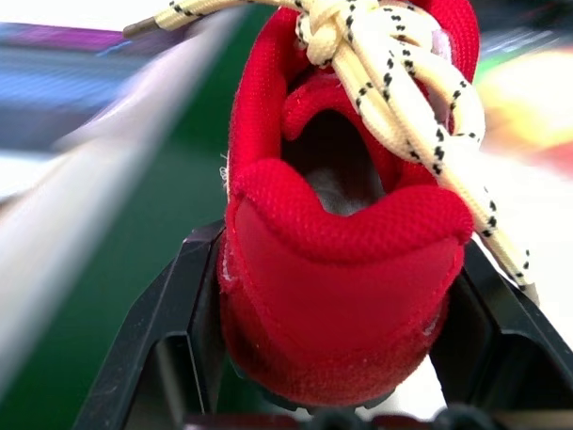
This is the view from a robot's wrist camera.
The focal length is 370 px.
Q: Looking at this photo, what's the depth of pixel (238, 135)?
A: about 7.5 cm
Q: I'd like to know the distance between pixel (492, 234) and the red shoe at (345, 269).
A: about 2.9 cm
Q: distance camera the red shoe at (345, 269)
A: about 5.5 cm
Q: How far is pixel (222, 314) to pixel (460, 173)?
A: about 5.2 cm
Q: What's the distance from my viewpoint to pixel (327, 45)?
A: about 6.7 cm
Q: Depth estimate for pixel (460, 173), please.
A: about 5.9 cm
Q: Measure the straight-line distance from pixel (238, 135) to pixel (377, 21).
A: about 3.3 cm
